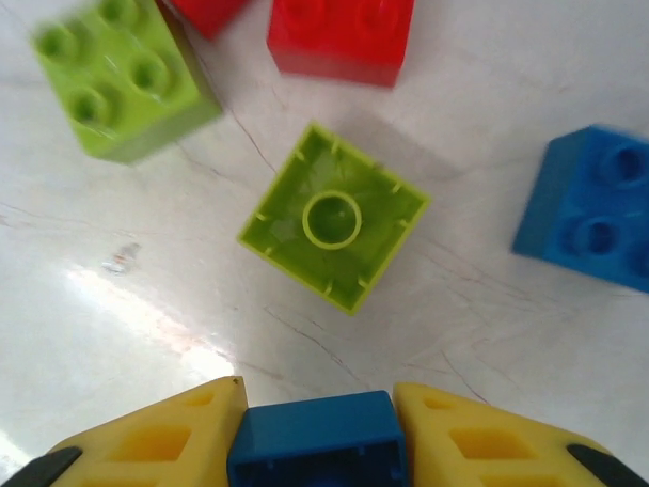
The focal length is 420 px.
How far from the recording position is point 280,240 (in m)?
0.10

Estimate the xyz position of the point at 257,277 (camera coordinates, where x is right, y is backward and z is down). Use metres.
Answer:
(-0.019, -0.117, 0.009)

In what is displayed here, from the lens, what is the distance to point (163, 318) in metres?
0.12

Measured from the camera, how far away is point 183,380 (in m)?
0.12

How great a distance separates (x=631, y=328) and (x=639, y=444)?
0.106ft

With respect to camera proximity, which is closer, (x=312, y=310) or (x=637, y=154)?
(x=637, y=154)

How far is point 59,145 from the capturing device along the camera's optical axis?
118 mm

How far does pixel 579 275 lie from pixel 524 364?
28 millimetres

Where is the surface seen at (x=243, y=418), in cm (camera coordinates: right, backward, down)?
(-1.6, -8.4, 3.5)

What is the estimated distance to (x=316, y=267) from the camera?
10.0 centimetres

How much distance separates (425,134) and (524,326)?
0.06 meters

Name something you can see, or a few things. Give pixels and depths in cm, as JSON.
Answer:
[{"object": "upturned green lego", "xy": [334, 215], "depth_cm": 9.9}, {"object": "blue lego", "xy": [318, 444], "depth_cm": 7.1}]

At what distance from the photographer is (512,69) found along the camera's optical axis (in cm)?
11.0

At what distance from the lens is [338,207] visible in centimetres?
9.7

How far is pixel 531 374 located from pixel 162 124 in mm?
117

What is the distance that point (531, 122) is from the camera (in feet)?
0.36

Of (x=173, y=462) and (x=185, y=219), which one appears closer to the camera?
(x=173, y=462)

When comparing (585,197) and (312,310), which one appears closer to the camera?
(585,197)
